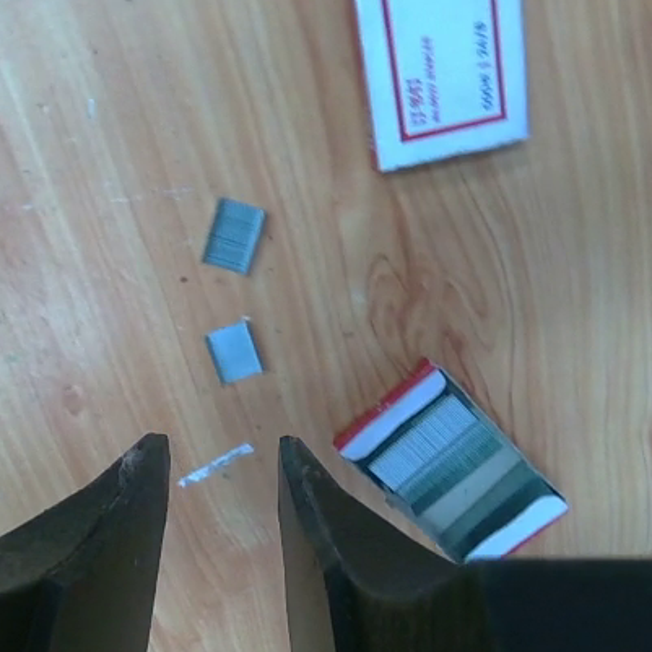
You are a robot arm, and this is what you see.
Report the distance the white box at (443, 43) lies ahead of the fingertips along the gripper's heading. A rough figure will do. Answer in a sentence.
The gripper's remaining advance to be level with the white box at (443, 43) is 0.07 m.
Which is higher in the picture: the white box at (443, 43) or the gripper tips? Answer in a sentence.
The white box at (443, 43) is higher in the picture.
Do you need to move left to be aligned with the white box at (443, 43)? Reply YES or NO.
NO
